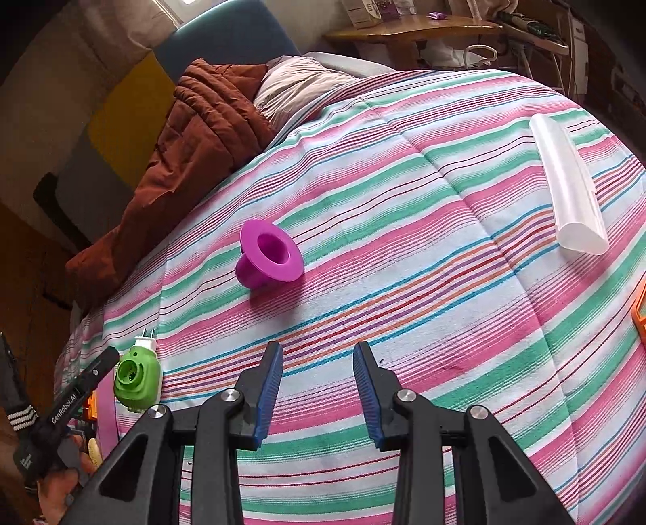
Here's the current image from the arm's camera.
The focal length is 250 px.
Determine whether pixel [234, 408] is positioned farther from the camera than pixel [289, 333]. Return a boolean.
false
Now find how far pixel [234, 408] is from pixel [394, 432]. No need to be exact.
5 centimetres
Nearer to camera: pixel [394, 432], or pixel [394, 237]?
pixel [394, 432]
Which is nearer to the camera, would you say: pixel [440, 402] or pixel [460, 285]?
pixel [440, 402]
